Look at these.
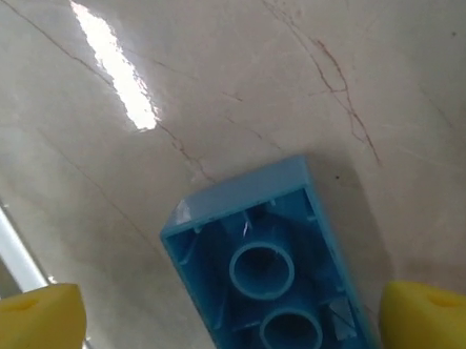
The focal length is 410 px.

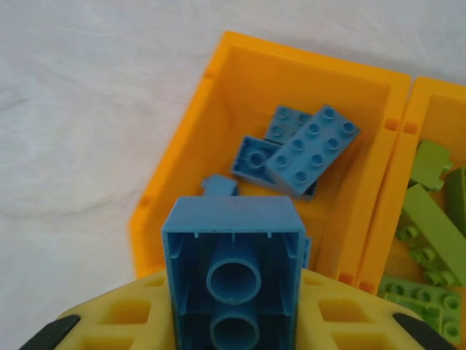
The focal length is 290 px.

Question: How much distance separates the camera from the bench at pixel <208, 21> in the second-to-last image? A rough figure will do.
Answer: 9 cm.

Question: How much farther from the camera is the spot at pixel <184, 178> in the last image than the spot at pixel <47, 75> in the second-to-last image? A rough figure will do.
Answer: 9 cm.

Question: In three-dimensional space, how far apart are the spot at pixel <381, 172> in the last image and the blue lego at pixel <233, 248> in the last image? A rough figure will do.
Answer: 11 cm.

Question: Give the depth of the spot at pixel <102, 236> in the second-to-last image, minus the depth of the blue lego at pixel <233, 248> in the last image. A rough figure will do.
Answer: 4 cm.

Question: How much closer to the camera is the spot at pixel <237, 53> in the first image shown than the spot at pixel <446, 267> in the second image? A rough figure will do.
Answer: 8 cm.

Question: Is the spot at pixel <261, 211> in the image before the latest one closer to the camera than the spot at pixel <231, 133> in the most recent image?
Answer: Yes.

